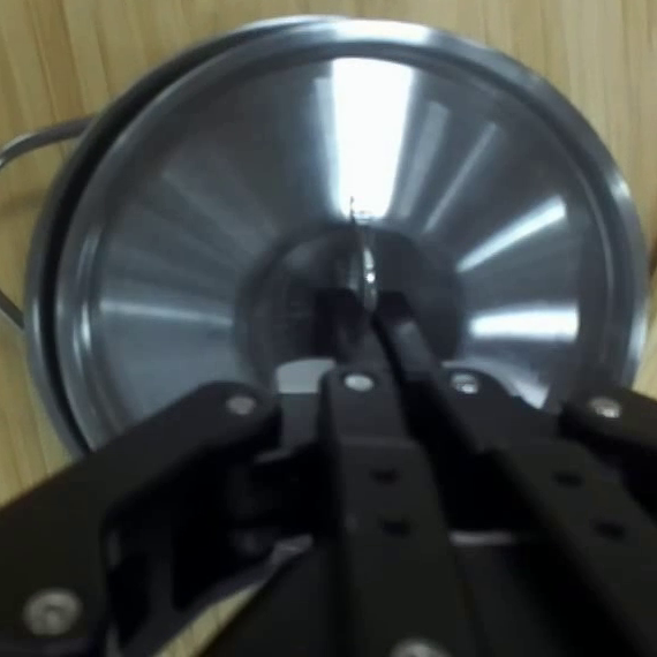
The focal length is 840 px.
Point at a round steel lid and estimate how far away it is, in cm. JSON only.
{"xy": [362, 136], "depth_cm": 16.5}
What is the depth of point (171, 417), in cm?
11.7
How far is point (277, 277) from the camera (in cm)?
17.1
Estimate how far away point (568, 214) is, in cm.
16.7
